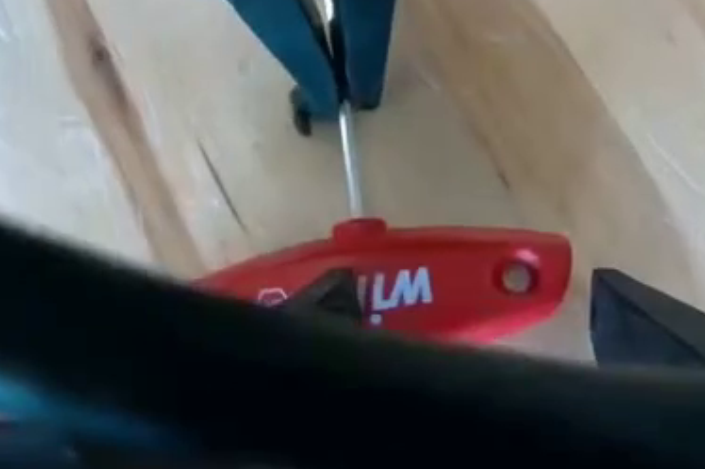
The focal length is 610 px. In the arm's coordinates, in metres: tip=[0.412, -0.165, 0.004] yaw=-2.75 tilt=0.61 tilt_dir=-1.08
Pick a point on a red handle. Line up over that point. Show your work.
Red handle: pixel (459, 283)
Going straight down, the gripper lands at: (478, 298)
Offset right in the image ~ -0.004 m
Offset up in the image ~ 0.004 m
Image right, in the arm's axes = (cos(yaw), sin(yaw)) = (cos(-2.75), sin(-2.75)) = (-0.924, -0.382)
Image up, in the arm's axes = (-sin(yaw), cos(yaw)) = (0.382, -0.924)
Move = offset right * image right + offset up * image up = -0.004 * (-0.924, -0.382) + 0.004 * (0.382, -0.924) = (0.005, -0.002) m
Goal = tip + move = (0.412, -0.165) + (0.005, -0.002) = (0.417, -0.167) m
Length of the move = sqrt(0.005**2 + (-0.002)**2) = 0.005 m
Already lined up (within 0.02 m)? 0.005 < 0.02, so yes
